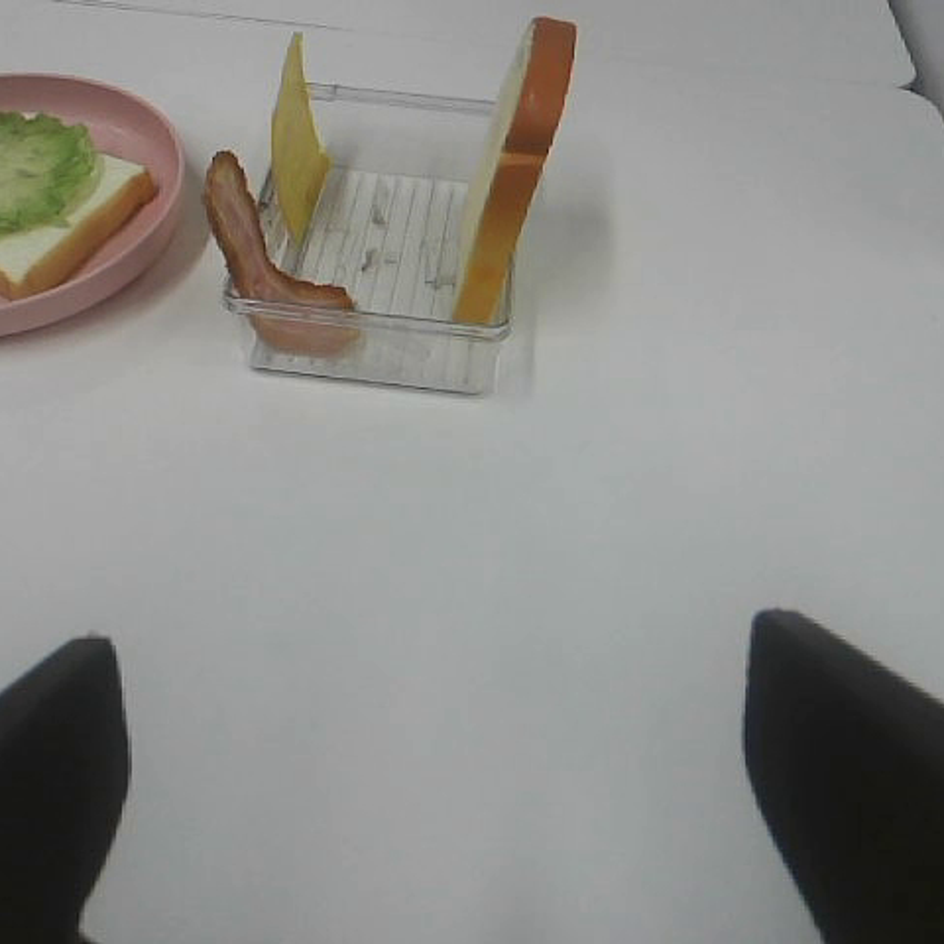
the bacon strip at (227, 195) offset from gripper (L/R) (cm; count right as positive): -7.8
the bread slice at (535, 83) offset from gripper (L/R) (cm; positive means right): 5.6
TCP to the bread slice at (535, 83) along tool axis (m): 0.341
